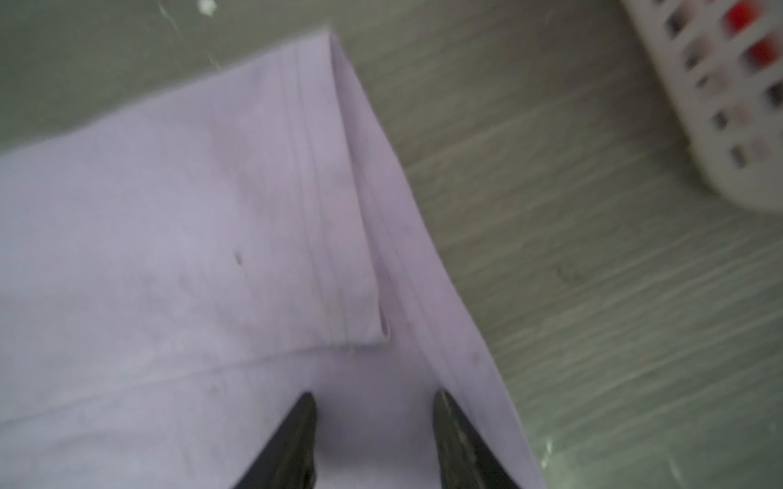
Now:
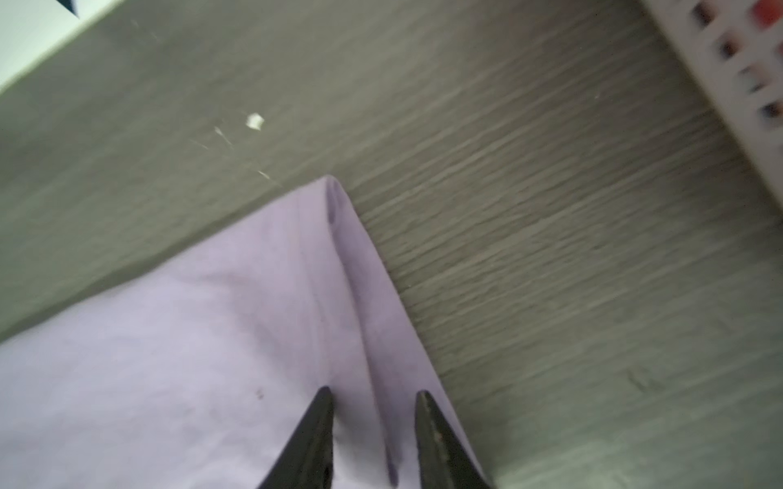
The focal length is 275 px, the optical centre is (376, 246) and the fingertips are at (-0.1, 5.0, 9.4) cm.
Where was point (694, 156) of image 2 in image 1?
[621, 80]
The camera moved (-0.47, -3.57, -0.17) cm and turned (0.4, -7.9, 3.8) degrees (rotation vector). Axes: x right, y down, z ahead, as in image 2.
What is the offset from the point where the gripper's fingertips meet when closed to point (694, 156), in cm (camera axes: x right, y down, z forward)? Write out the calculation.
Same point in image 1: (621, 80)
Lens distortion: small
Without the rotation = (621, 80) rotated by (-0.4, 7.9, -3.8) degrees = (683, 39)
Parallax in y = 39 - 156 = -117 px
Pixels from centre = 39 - 246 = -207 px
Depth = (focal length · move down - pixels from centre · move ahead) / parallax = (275 · (-3.57) - (-207) · (-0.17)) / (-117) = (-981.75 - 35.19) / (-117) = -1016.94 / (-117) = 8.7 cm
Right of the camera ≈ 10.1 cm
Down from the camera ≈ -2.7 cm
From the fingertips = (right, down, depth) - fingertips = (10.1, -2.7, 8.7) - (-0.1, 5.0, 9.4) = (10.2, -7.7, -0.7) cm
Would closing now pinch that exact spot? no
